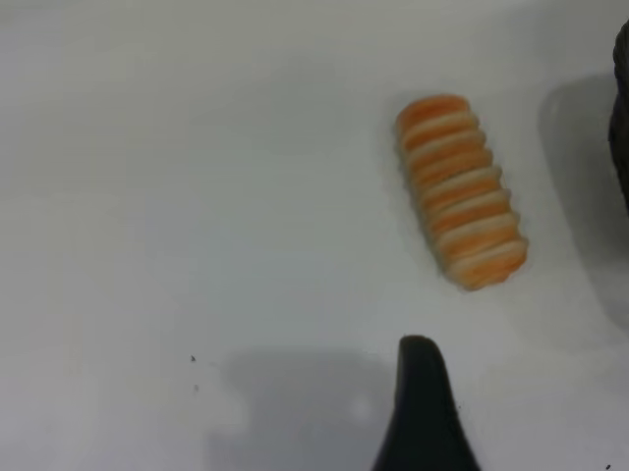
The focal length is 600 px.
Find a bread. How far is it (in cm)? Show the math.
Pixel: (461, 191)
Opposite edges: (425, 98), (492, 284)
Apparent size = √((492 - 425)² + (284 - 98)²) = 198 px
Actual size ≈ 14.8 cm
Depth = focal length · actual size / apparent size = 600 · 14.8 / 198 = 44.8 cm
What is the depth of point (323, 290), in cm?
45.6
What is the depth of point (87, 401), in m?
0.438
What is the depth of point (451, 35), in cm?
51.0
